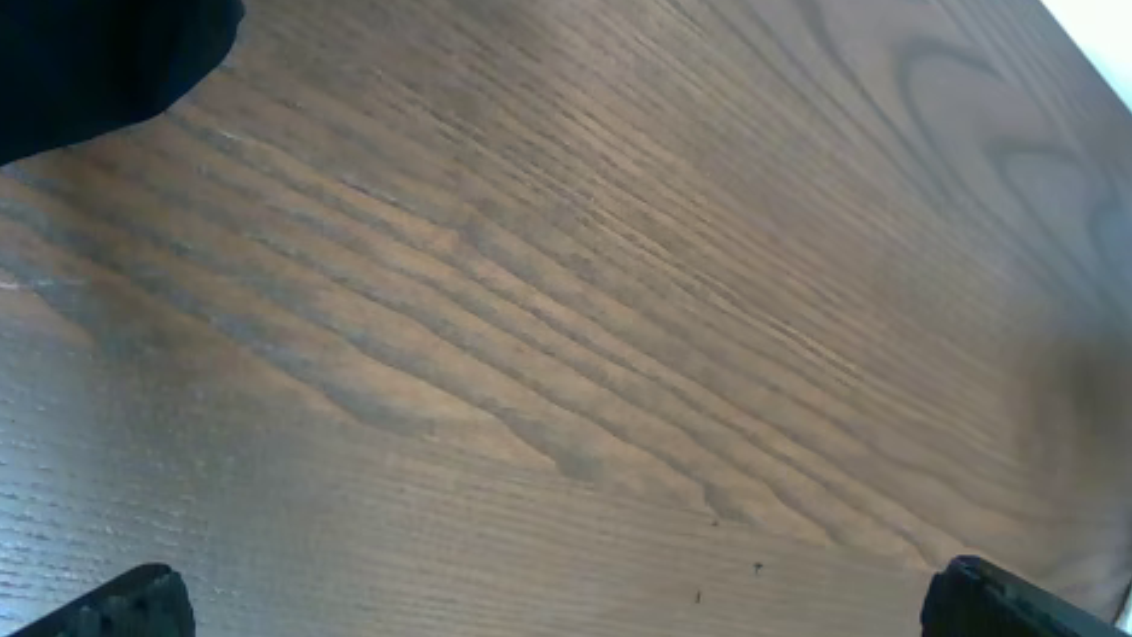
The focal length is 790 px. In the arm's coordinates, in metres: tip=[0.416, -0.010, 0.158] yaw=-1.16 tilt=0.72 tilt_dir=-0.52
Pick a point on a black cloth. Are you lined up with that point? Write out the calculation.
Black cloth: pixel (10, 18)
Spot straight below the gripper: (232, 410)
Error right in the picture ≈ -0.053 m
Error up in the picture ≈ 0.082 m
Picture right, in the arm's axes = (cos(yaw), sin(yaw)) = (cos(-1.16), sin(-1.16)) = (0.399, -0.917)
Picture up, in the arm's axes = (-sin(yaw), cos(yaw)) = (0.917, 0.399)
Move = error right · picture right + error up · picture up = -0.053 · (0.399, -0.917) + 0.082 · (0.917, 0.399) = (0.054, 0.081) m
Goal = tip + move = (0.416, -0.010) + (0.054, 0.081) = (0.470, 0.071) m
Length of the move = √(0.054² + 0.081²) = 0.097 m
Lined up (within 0.02 m)? 0.097 ≥ 0.02, so no
